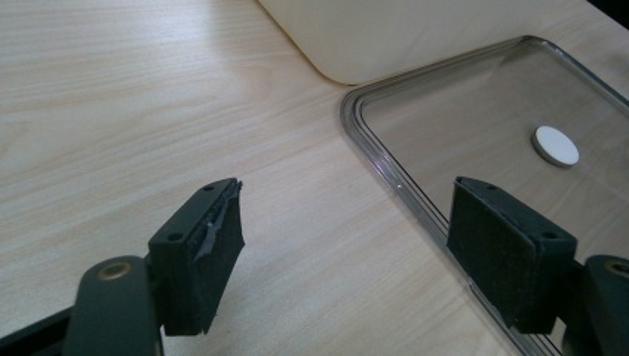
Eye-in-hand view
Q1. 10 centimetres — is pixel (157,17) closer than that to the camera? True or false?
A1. false

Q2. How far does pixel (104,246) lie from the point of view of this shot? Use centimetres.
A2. Maybe 13 centimetres.

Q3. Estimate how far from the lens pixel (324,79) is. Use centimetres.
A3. 21 centimetres or so.

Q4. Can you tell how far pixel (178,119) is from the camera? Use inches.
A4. Pixel (178,119) sits about 7 inches away.

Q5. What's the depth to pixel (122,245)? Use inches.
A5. Roughly 5 inches from the viewpoint.

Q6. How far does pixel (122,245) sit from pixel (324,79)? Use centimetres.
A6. Estimated: 15 centimetres.

